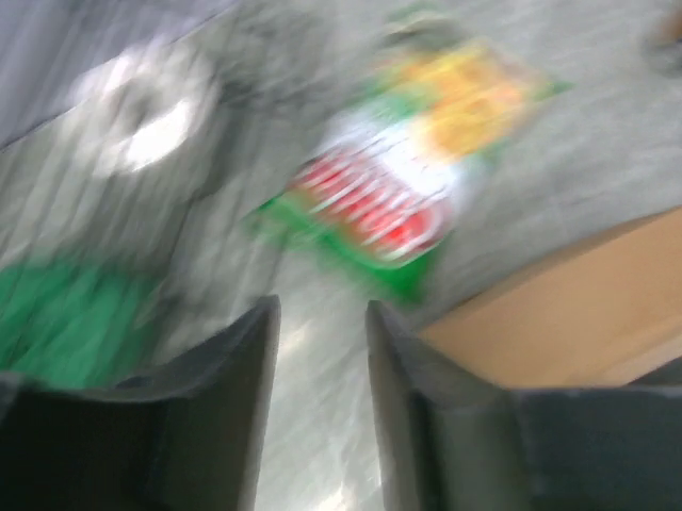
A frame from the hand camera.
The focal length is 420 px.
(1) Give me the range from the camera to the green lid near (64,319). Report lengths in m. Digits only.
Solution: 0.287
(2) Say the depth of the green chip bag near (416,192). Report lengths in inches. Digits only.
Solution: 13.9
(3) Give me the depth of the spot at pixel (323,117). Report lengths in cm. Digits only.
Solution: 44.8
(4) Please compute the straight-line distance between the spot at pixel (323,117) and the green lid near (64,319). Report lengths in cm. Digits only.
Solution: 30.6
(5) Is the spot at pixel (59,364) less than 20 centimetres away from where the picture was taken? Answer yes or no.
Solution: no
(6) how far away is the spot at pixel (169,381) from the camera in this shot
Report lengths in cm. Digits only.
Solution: 7.5
